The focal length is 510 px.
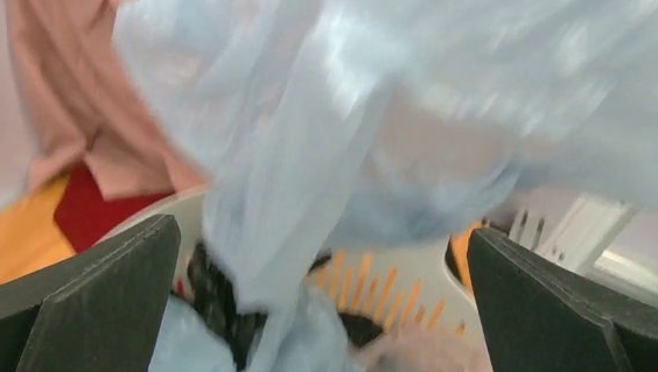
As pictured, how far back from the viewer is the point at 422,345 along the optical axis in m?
0.47

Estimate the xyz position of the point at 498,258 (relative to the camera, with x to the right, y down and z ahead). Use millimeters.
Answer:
(41, 17, 123)

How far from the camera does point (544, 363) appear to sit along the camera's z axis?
0.10 meters

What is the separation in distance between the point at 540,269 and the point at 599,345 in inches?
1.02

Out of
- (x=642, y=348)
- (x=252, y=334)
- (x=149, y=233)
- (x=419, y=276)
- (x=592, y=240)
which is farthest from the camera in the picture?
(x=592, y=240)

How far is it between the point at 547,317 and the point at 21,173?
0.91 m

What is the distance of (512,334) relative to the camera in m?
0.11

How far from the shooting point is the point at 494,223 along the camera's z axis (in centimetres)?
95.5

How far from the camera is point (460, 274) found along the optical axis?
475 millimetres

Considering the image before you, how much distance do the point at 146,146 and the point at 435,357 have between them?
54.1cm

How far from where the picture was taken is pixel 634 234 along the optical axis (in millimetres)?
831

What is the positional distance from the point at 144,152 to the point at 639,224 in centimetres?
80.5

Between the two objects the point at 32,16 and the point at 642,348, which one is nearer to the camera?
the point at 642,348

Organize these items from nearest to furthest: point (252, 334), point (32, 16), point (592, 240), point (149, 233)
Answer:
point (149, 233) < point (252, 334) < point (592, 240) < point (32, 16)

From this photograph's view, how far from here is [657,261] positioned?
2.732ft

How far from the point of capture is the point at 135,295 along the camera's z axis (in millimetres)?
118

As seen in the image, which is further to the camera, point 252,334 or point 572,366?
point 252,334

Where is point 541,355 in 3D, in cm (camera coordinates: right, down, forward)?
(4.2, 3.3, 10.0)

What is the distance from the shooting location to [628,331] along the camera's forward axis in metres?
0.07

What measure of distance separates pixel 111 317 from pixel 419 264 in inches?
15.13

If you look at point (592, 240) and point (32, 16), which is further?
point (32, 16)

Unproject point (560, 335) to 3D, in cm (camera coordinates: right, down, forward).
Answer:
(4.2, 2.7, 9.1)

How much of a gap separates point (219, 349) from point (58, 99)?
59.7 cm
